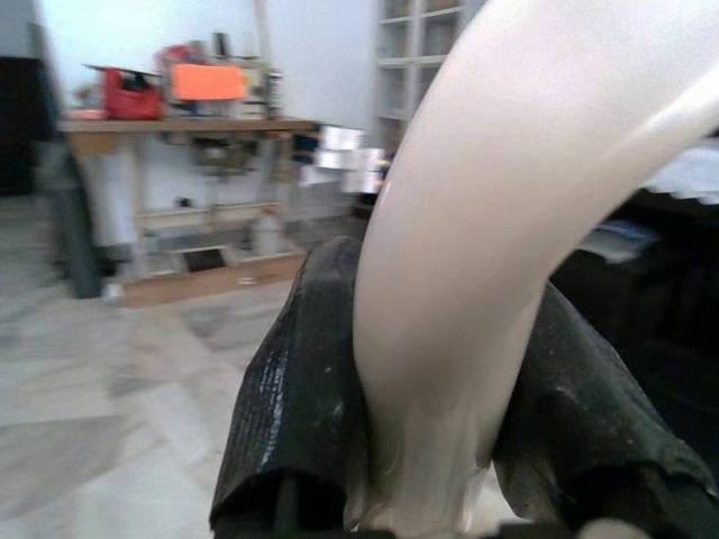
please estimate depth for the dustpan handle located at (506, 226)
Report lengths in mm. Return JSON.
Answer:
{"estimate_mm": 57}
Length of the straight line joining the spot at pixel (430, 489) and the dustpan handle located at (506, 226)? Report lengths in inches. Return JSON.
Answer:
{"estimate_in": 1.6}
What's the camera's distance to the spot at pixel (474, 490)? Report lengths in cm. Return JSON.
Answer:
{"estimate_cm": 7.1}
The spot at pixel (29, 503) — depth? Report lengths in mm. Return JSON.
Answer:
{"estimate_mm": 937}
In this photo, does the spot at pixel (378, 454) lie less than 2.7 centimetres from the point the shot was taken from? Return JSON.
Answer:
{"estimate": false}
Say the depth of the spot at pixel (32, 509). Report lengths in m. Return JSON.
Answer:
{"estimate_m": 0.929}
